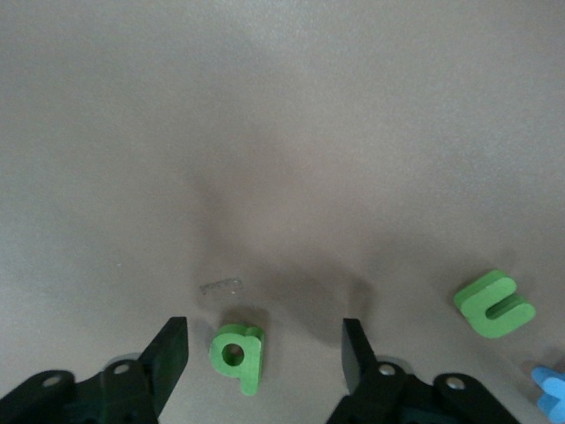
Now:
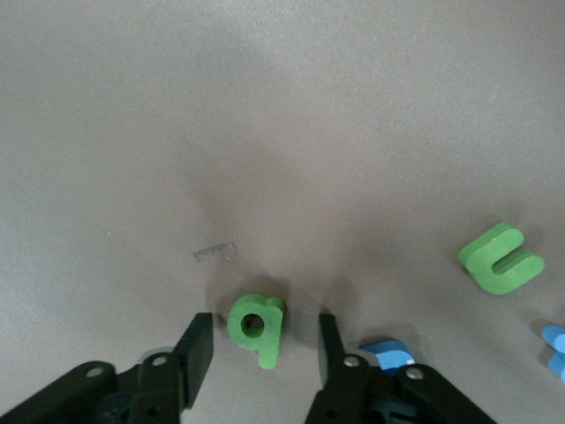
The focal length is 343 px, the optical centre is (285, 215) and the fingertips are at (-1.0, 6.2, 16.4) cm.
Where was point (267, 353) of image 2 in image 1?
[247, 381]
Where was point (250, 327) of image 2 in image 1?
[231, 356]
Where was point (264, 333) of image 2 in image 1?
[244, 361]
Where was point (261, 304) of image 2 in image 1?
[241, 334]
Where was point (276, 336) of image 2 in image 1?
[256, 364]
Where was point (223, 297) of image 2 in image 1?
[210, 328]
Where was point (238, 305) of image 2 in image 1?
[219, 334]
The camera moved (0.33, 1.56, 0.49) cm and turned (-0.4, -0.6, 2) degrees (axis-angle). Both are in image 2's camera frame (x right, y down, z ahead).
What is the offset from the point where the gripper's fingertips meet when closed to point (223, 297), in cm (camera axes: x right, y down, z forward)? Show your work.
Match in image 1: (210, 328)
Lens distortion: small
Corrected for the turn = (210, 328) rotated by (0.4, 0.6, -2) degrees = (218, 328)
Parallax in y = 328 - 297 = 31 px
Pixels from centre = 328 - 215 = 113 px
Depth = (focal length * move down - pixels from centre * move ahead) / parallax = (343 * 1.56 - 113 * 0.49) / 31 = (535.08 - 55.37) / 31 = 479.71 / 31 = 15.5 cm
Right of the camera = (x - centre x) * depth / focal length = (223 - 285) * 15.5 / 343 = -2.8 cm
Down from the camera = (y - centre y) * depth / focal length = (297 - 215) * 15.5 / 343 = 3.7 cm
From the fingertips = (right, down, depth) - fingertips = (-2.8, 3.7, 15.5) - (-1.0, 6.2, 16.4) = (-1.8, -2.5, -0.9) cm
Between the fingers? no
